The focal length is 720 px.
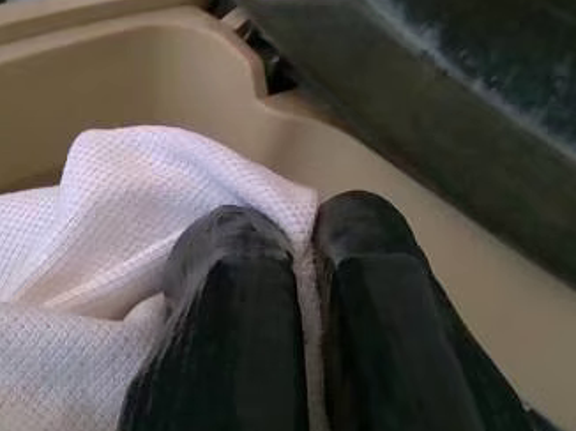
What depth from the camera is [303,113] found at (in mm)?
368

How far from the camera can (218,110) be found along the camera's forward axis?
0.384 metres

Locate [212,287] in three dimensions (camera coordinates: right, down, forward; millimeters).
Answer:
(-7, 7, 71)

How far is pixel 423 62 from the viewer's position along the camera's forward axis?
1.077ft

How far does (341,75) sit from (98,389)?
0.284 m

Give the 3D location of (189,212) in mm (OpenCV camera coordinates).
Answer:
(-14, 0, 100)

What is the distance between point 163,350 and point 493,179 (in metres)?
0.289

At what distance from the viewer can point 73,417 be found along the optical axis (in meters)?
0.080

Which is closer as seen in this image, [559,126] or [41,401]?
[41,401]

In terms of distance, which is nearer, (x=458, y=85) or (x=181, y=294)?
(x=181, y=294)

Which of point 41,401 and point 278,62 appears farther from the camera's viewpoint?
point 278,62

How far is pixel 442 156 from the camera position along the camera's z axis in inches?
13.44

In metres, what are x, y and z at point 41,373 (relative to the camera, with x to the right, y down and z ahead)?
(-0.028, 0.018, 0.081)

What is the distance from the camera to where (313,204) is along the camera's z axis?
0.311 feet

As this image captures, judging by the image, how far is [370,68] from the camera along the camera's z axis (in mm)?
341

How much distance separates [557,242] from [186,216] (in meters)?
0.264

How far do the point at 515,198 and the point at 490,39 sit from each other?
72 millimetres

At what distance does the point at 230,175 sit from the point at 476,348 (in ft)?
0.137

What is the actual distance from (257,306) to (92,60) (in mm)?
286

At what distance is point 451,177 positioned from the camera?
0.344 metres

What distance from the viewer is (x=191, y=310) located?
0.225 feet
